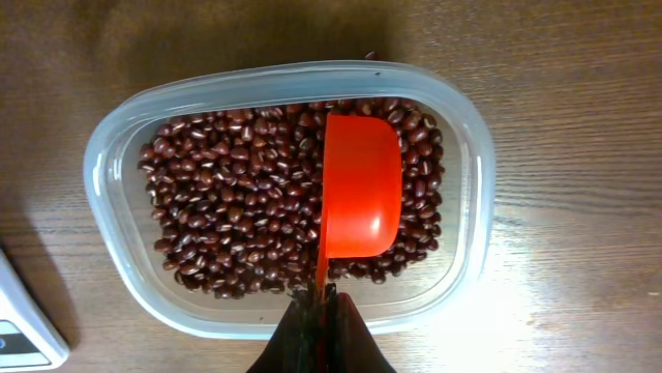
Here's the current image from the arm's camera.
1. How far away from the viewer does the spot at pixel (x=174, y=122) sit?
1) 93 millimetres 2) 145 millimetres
2
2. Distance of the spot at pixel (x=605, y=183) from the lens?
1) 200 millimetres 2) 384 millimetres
1
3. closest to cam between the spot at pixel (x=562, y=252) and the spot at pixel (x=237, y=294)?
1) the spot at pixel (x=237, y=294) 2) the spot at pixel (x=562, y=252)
1
